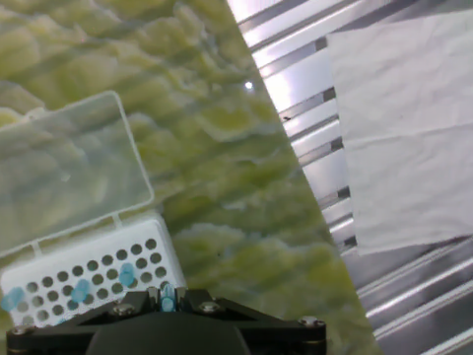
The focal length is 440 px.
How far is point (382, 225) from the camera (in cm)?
37.3
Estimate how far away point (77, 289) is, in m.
0.30
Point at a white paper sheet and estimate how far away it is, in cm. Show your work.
Position in the image: (410, 64)
Edges: (406, 20), (437, 241)
Apparent size = √((437 − 406)² + (241 − 20)²) = 223 px
Physical size ≈ 18.5 cm
Distance = focal length × physical size ÷ apparent size = 440 × 18.5 ÷ 223 = 36.5 cm
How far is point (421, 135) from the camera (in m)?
0.37
